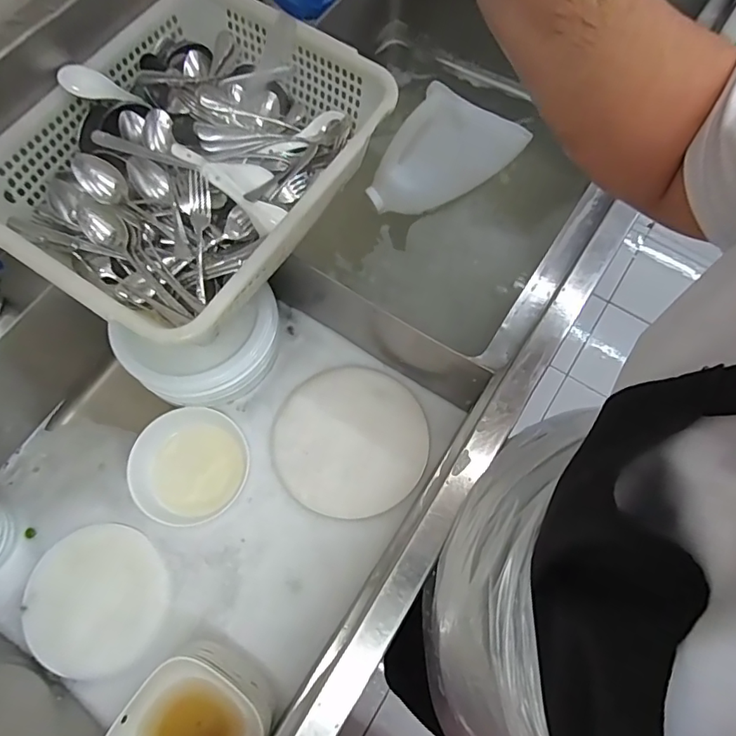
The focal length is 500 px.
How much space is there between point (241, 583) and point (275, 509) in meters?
0.11

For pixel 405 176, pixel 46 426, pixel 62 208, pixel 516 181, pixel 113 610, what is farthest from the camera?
pixel 516 181

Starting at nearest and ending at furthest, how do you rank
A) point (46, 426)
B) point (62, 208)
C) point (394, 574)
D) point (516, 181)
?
point (394, 574) → point (62, 208) → point (46, 426) → point (516, 181)

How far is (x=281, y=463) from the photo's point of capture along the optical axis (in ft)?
2.33

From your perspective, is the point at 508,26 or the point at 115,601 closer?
the point at 508,26

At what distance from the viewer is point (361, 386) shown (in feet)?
2.46

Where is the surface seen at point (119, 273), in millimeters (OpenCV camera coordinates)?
(-298, -112, 604)

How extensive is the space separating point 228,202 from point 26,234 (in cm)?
22.8

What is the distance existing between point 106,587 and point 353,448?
0.39 metres

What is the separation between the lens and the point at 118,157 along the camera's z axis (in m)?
0.61

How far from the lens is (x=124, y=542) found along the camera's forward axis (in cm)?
68.8

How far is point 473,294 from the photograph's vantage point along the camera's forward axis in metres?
0.83

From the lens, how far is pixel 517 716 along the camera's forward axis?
0.27 m

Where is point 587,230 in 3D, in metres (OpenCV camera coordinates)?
(0.284, -0.177, 0.663)

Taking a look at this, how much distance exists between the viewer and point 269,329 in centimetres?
72.7

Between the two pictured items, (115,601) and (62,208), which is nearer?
(62,208)

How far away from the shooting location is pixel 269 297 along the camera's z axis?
722 mm

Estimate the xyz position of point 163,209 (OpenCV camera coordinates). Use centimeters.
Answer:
(-25.1, -19.3, 62.2)

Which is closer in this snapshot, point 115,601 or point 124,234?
point 124,234

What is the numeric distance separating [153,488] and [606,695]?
2.222 feet

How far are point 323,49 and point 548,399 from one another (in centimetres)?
50.5

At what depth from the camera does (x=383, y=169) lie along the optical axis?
0.83 m

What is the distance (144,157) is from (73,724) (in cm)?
69.2
